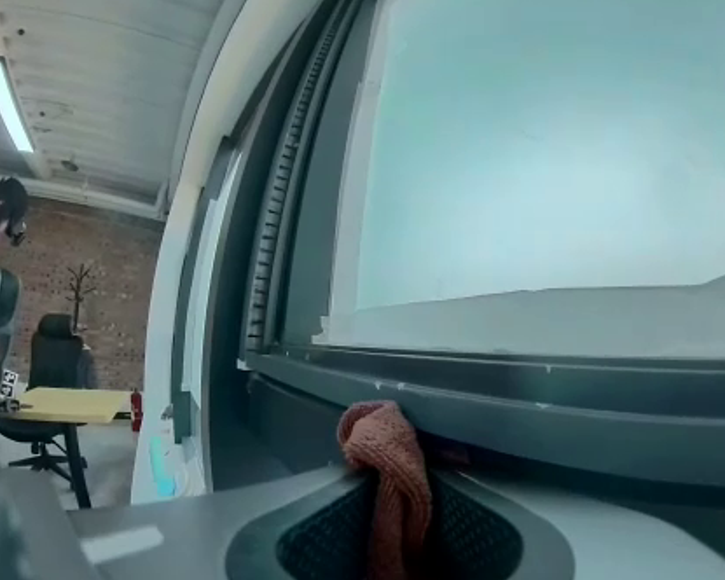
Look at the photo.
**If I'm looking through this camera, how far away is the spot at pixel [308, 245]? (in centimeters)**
It's roughly 30.0 cm from the lens.

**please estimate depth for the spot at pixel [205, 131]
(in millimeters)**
Approximately 1882 mm.

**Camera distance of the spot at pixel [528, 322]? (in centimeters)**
Somewhere near 13.3 cm.

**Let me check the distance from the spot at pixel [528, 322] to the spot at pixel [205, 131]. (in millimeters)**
Straight line: 2556 mm.

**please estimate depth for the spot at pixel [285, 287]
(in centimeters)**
28.2 cm or so.

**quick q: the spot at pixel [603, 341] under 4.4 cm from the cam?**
no

